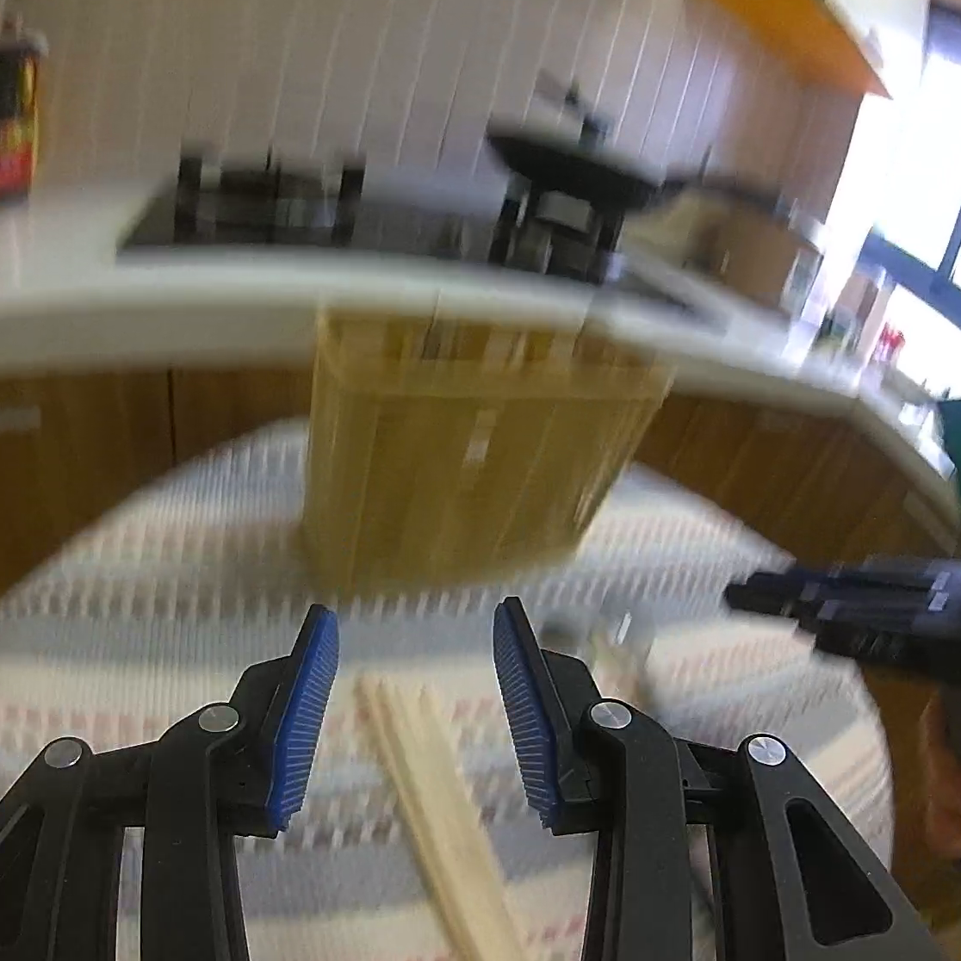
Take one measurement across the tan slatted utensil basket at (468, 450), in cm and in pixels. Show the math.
True size: about 15.1 cm
Edges: (477, 577), (496, 324)
Size in the image = sqrt((496 - 477)^2 + (577 - 324)^2) = 254 px
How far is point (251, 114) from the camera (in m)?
0.68
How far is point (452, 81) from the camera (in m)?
0.74
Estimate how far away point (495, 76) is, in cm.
74.6
